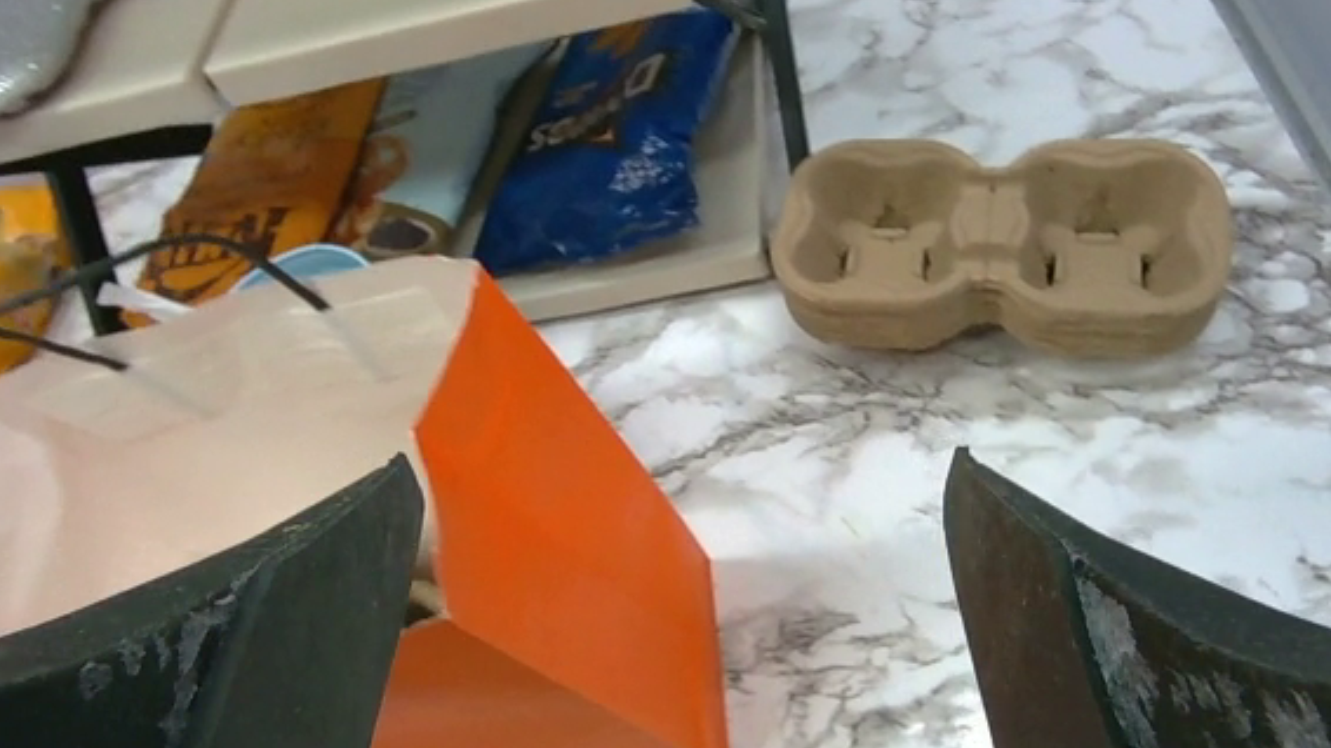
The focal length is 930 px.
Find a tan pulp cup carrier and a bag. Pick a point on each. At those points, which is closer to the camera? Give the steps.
Tan pulp cup carrier: at (1089, 248), depth: about 48.3 cm
Bag: at (560, 683), depth: about 27.5 cm
Compare the depths: 27.5 < 48.3
Answer: bag
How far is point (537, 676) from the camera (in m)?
0.265
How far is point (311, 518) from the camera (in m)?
0.121
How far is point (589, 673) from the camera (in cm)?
29.6
